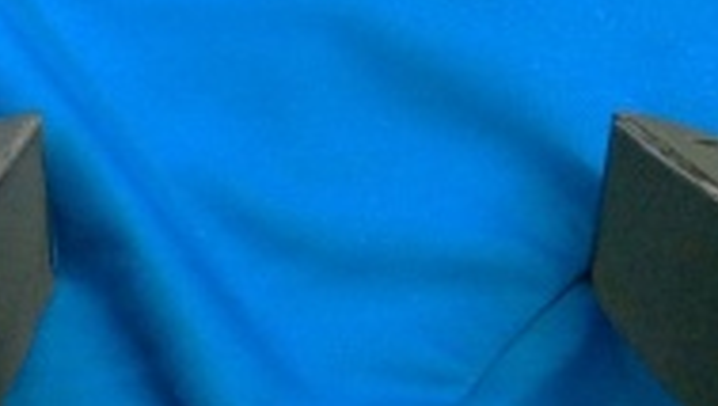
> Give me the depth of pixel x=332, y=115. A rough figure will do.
Maybe 11 cm.
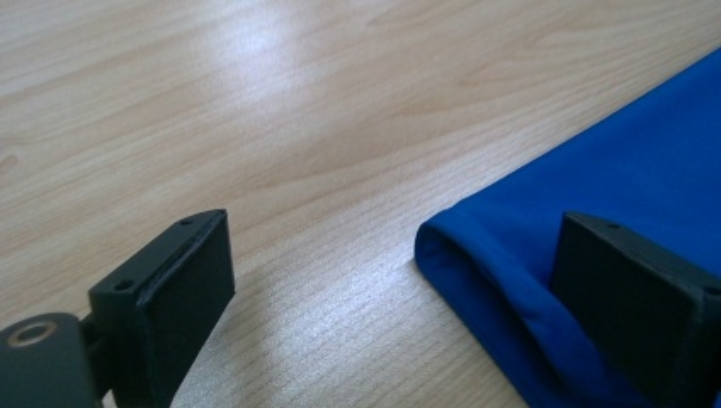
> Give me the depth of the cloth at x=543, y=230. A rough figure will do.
Maybe 10 cm.
